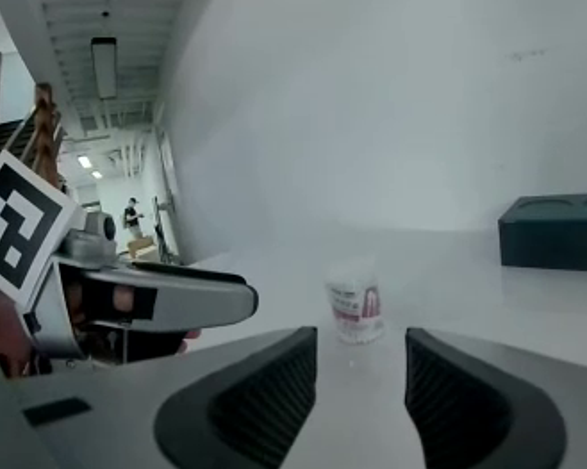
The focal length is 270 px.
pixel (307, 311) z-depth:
37 cm
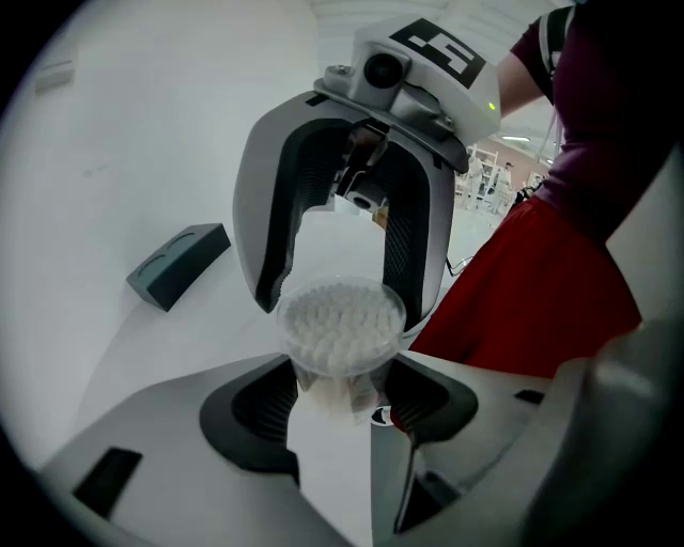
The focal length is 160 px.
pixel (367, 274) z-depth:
31 cm
